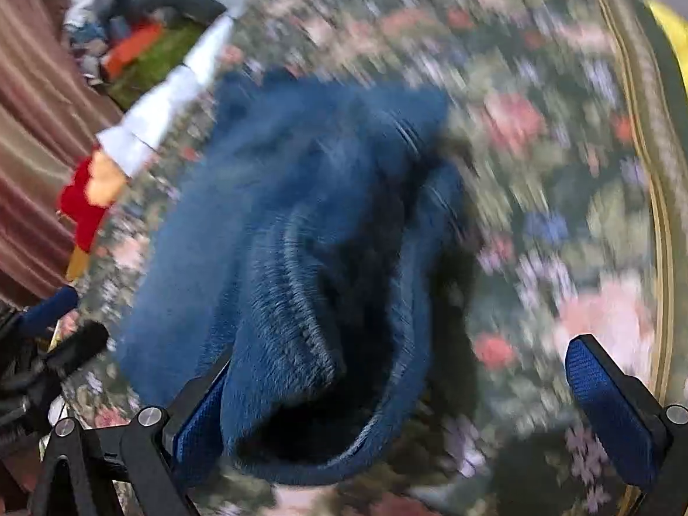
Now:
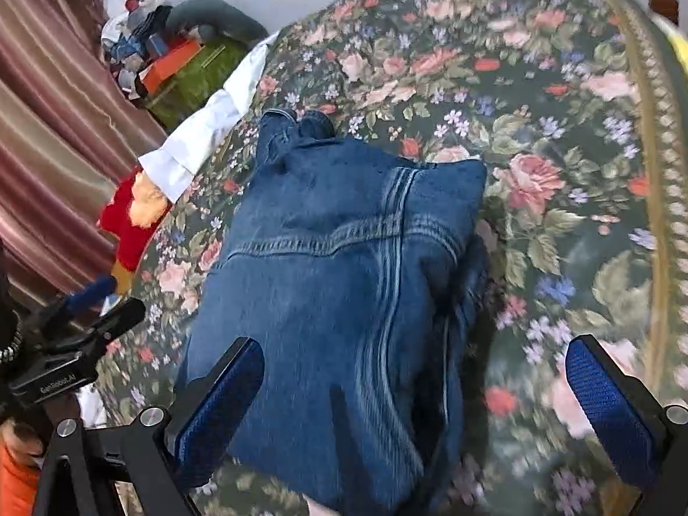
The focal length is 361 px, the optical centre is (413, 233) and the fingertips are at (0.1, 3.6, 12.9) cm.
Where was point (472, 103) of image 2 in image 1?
[446, 53]
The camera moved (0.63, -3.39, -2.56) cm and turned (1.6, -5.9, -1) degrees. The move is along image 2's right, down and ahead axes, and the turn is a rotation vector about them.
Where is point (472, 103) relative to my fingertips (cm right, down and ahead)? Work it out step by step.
In image 1: (446, 53)
Lens distortion: too large to triangulate
Estimated depth ≈ 32.0 cm
Right of the camera ≈ 5.5 cm
Down from the camera ≈ -12.1 cm
Offset = (right, down, depth) - fingertips = (5.5, -12.1, 32.0) - (0.1, 3.6, 12.9) = (5.4, -15.7, 19.1) cm
If I closed now, would that point be between the fingertips? no
